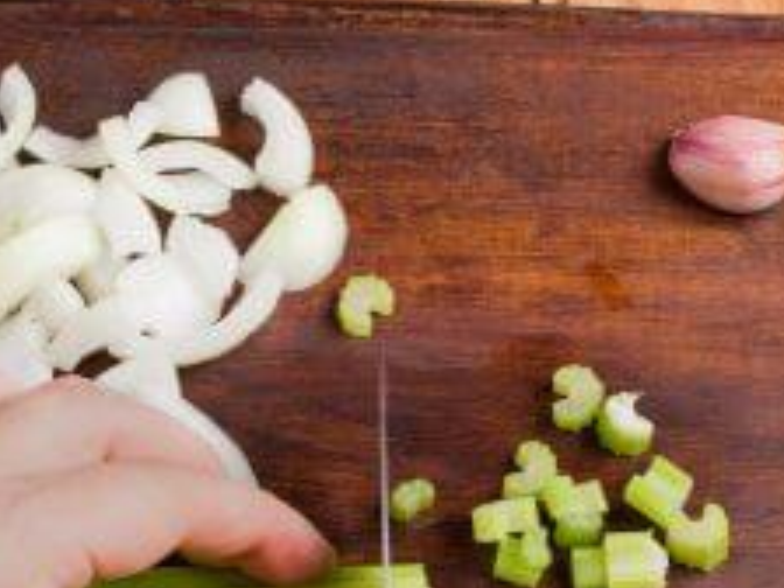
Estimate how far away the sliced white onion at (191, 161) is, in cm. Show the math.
Edges: (141, 150), (254, 177)
Real size ≈ 2.6 cm
Apparent size = √((254 − 141)² + (177 − 150)²) = 116 px
Focal length ≈ 3010 px
Distance from the camera = focal length × real size / apparent size = 3010 × 2.6 / 116 = 67.5 cm
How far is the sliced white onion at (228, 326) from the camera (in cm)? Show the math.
Edges: (185, 367), (278, 277)
Real size ≈ 2.8 cm
Apparent size = √((278 − 185)² + (367 − 277)²) = 129 px
Distance from the camera = focal length × real size / apparent size = 3010 × 2.8 / 129 = 65.3 cm
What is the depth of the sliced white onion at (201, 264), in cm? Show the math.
Edges: (172, 219), (233, 293)
Real size ≈ 2.1 cm
Apparent size = √((233 − 172)² + (293 − 219)²) = 96 px
Distance from the camera = focal length × real size / apparent size = 3010 × 2.1 / 96 = 65.8 cm
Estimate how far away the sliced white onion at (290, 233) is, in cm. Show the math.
Edges: (319, 183), (250, 278)
Real size ≈ 2.6 cm
Apparent size = √((319 − 250)² + (278 − 183)²) = 117 px
Distance from the camera = focal length × real size / apparent size = 3010 × 2.6 / 117 = 66.9 cm
